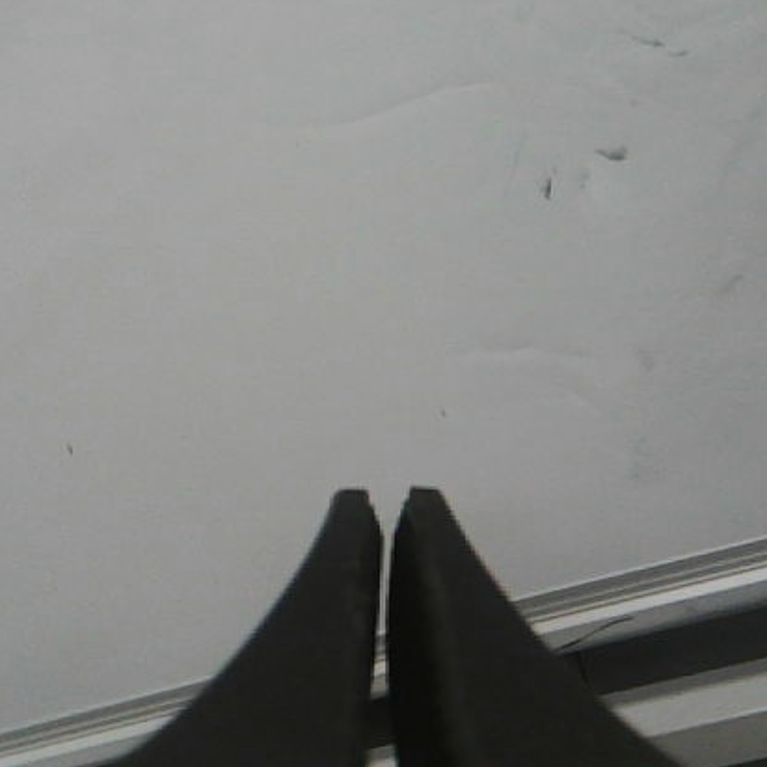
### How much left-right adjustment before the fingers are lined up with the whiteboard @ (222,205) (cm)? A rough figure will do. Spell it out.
left four centimetres

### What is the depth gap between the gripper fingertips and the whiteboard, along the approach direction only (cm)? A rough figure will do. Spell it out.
thirteen centimetres

